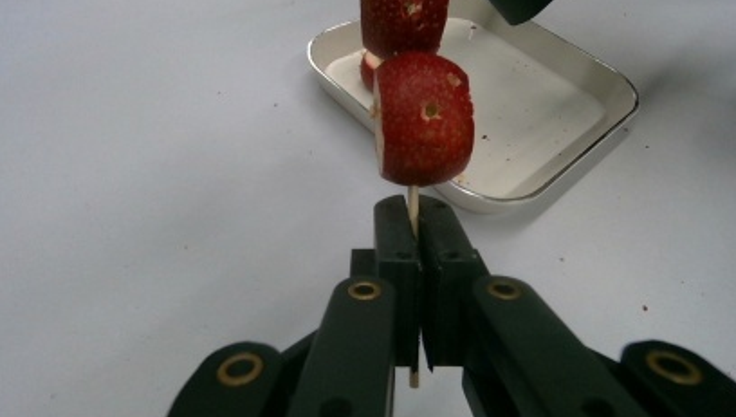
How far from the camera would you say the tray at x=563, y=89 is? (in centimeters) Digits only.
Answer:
24.3
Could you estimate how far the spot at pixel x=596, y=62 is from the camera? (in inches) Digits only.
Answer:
9.3
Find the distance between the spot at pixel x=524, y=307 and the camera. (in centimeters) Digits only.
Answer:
6.5
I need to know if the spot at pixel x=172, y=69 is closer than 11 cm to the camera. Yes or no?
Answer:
no
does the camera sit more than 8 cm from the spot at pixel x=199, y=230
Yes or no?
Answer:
yes
